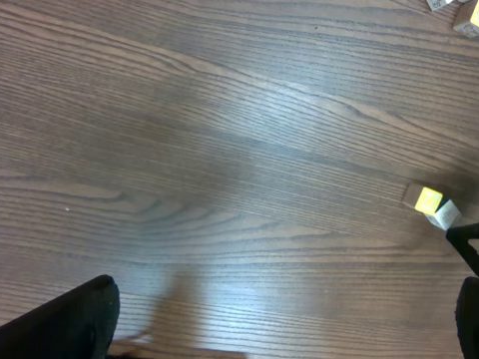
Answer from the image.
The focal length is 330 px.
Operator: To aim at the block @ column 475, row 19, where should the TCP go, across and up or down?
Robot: Slide 219 mm to the right and 76 mm up.
